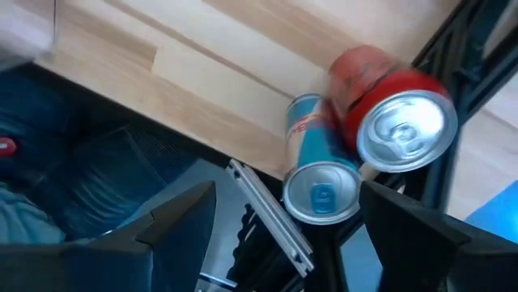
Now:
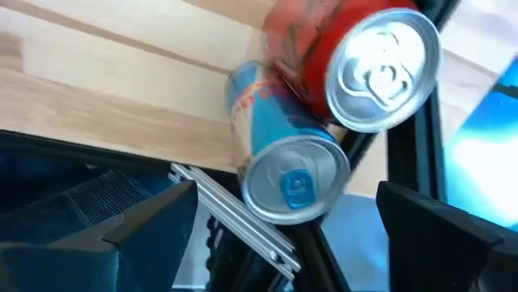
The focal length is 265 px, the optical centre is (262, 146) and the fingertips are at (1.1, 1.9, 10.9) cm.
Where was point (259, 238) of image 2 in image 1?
[285, 236]
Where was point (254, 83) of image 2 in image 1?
[311, 113]
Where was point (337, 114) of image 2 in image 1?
[366, 153]
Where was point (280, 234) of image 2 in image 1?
[303, 237]
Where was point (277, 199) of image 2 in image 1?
[306, 203]
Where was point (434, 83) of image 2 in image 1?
[446, 148]
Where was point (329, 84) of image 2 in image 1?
[362, 131]
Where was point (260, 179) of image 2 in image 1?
[297, 186]
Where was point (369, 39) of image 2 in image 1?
[401, 106]
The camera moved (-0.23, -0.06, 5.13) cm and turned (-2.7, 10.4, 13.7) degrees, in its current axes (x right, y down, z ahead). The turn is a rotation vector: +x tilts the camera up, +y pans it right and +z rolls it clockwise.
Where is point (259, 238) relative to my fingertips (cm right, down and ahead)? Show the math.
Match in image 1: (285, 236)
Lens distortion: small
Corrected for the turn = (285, 236) rotated by (2.7, -10.4, -13.7) degrees = (256, 220)
Disparity in y = 220 - 238 = -18 px
Pixels from centre = 220 - 146 = 74 px
Depth = (focal length × move down - pixels from centre × move ahead) / disparity = (265 × (-0.06) - 74 × 5.13) / (-18) = (-15.9 - 379.62) / (-18) = -395.52 / (-18) = 22.0 cm
Right of the camera = (x - centre x) × depth / focal length = (259 - 262) × 22.0 / 265 = -0.2 cm
Down from the camera = (y - centre y) × depth / focal length = (238 - 146) × 22.0 / 265 = 7.6 cm
From the fingertips = (right, down, depth) - fingertips = (-0.2, 7.6, 22.0) - (1.1, 1.9, 10.9) = (-1.3, 5.7, 11.1) cm
Would closing now pinch that exact spot? no
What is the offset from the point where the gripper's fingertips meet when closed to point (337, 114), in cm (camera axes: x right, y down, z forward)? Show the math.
Match in image 1: (366, 153)
Lens distortion: small
Corrected for the turn = (366, 153) rotated by (2.7, -10.4, -13.7) degrees = (312, 123)
Disparity in x = 312 - 337 = -25 px
Pixels from centre = 312 - 262 = 50 px
Depth = (focal length × move right - pixels from centre × move ahead) / disparity = (265 × (-0.23) - 50 × 5.13) / (-25) = (-60.95 - 256.5) / (-25) = -317.45 / (-25) = 12.7 cm
Right of the camera = (x - centre x) × depth / focal length = (337 - 262) × 12.7 / 265 = 3.6 cm
Down from the camera = (y - centre y) × depth / focal length = (114 - 146) × 12.7 / 265 = -1.5 cm
From the fingertips = (right, down, depth) - fingertips = (3.6, -1.5, 12.7) - (1.1, 1.9, 10.9) = (2.5, -3.4, 1.8) cm
Would closing now pinch that exact spot? no
